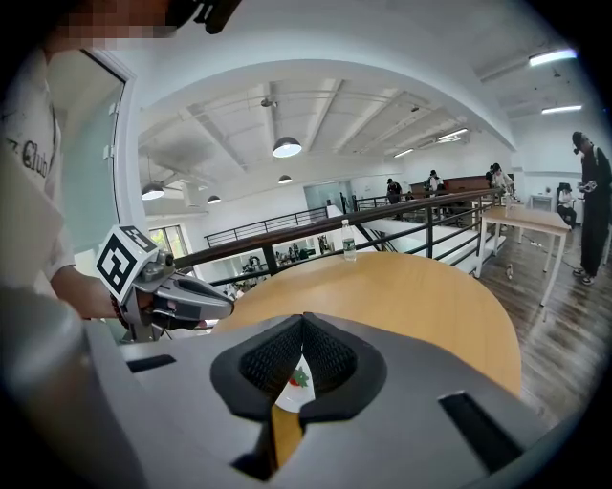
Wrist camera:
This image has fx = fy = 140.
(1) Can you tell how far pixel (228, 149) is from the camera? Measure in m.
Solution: 3.713 meters
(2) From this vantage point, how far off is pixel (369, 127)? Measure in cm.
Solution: 402.2 centimeters
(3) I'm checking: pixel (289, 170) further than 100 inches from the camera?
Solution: Yes
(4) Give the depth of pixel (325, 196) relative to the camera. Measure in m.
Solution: 6.003 meters
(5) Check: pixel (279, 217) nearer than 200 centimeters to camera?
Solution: No
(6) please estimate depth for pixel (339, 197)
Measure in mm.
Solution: 6079 millimeters
